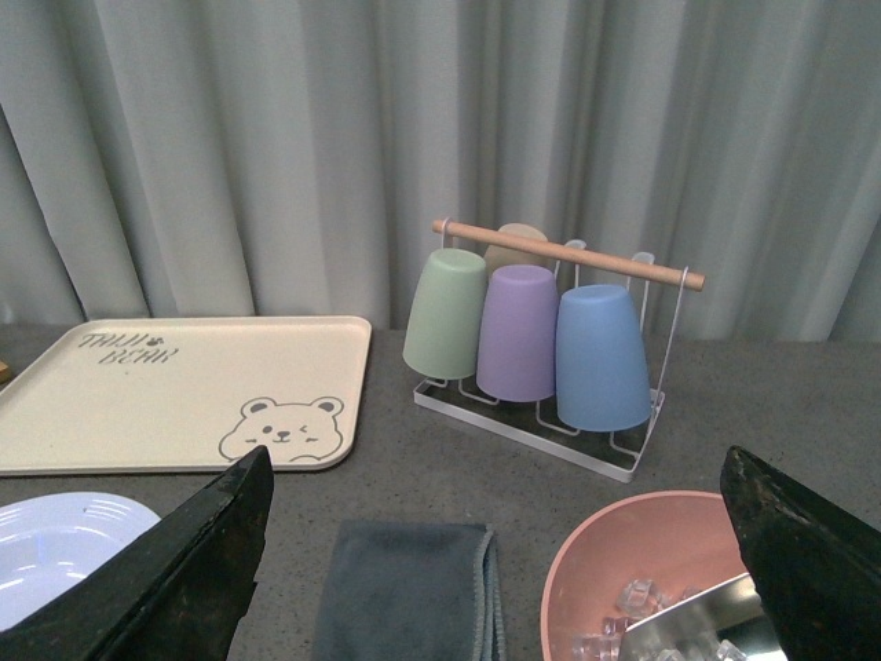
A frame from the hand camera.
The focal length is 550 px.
In the wrist camera image, the vertical offset of the grey cloth at (406, 594) from the gripper's pointing line is 268mm down.
Centering the claw on the pink bowl at (661, 580) means moving it 133mm right and 240mm down.
The grey cloth at (406, 594) lies to the gripper's left.
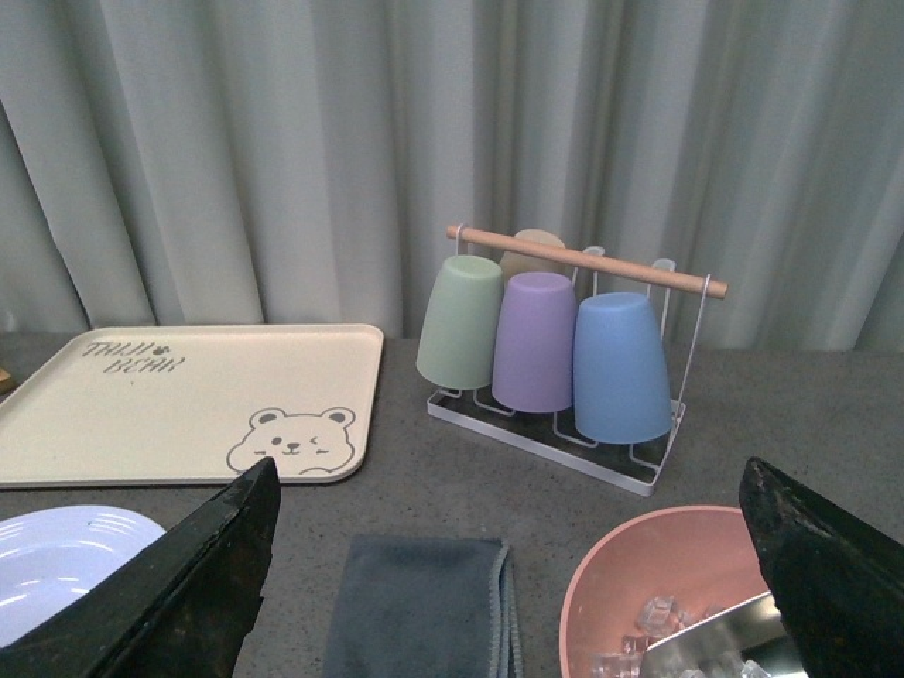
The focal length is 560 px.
In the wrist camera image, the vertical offset of the pink bowl at (678, 593) from the gripper's pointing line is 237mm down.
The pink bowl at (678, 593) lies to the gripper's right.
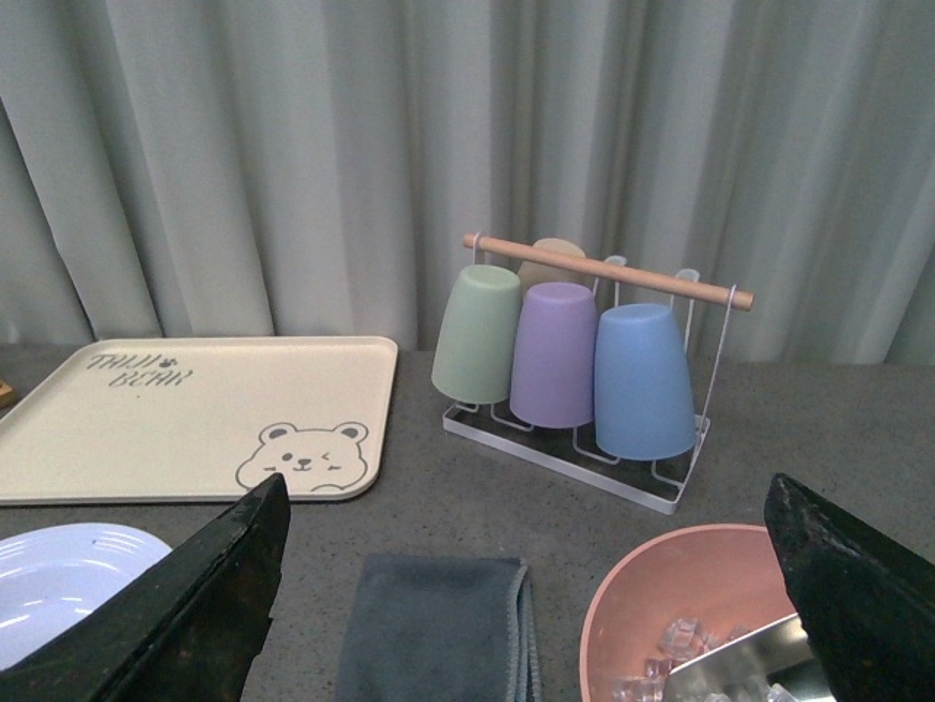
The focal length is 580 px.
In the wrist camera image, the vertical offset of the pink bowl at (658, 600) from the gripper's pointing line is 222mm down.
The pink bowl at (658, 600) lies to the gripper's right.
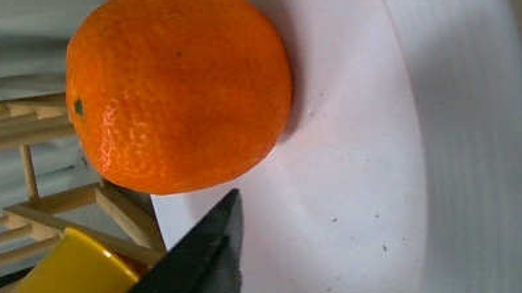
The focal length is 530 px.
In the wrist camera image, the vertical offset of the plate at (434, 26) from the gripper's pointing line is 32mm up.
The plate at (434, 26) lies to the gripper's right.
